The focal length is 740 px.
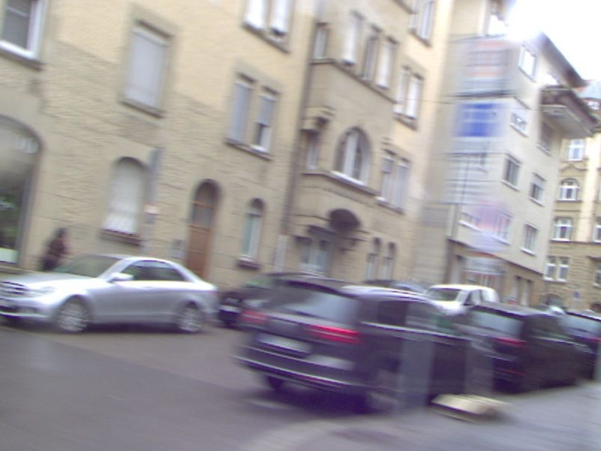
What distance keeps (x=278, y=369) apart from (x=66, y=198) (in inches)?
449

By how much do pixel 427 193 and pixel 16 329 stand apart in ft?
80.4

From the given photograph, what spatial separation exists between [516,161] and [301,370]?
111ft

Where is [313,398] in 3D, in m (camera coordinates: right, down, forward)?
(0.17, 2.16, 9.49)

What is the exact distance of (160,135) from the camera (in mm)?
20394

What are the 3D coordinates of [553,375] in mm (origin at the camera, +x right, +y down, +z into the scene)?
(4711, 2679, 13327)

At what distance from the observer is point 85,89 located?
18460 mm

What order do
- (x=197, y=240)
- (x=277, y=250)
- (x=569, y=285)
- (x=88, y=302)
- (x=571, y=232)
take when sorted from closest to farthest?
(x=88, y=302) → (x=197, y=240) → (x=277, y=250) → (x=569, y=285) → (x=571, y=232)

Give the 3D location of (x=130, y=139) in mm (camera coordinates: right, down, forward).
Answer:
(-4327, -2087, 19603)

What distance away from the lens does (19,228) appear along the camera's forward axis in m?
19.0

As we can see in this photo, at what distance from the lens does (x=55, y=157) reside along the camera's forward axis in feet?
58.8

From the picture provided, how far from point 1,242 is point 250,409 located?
41.6 feet

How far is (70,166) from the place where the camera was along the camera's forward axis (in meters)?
18.2

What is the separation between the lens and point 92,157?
1874cm

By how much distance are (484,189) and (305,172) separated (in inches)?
704

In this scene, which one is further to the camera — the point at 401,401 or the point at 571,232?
the point at 571,232

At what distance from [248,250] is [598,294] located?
1663 inches

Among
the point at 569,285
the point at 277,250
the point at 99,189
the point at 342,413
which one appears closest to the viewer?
the point at 342,413

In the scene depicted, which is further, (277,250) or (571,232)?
(571,232)

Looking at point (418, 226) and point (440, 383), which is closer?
point (440, 383)

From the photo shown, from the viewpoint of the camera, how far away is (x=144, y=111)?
64.9 feet

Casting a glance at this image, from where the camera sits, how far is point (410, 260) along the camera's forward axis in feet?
103

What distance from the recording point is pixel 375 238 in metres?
29.1
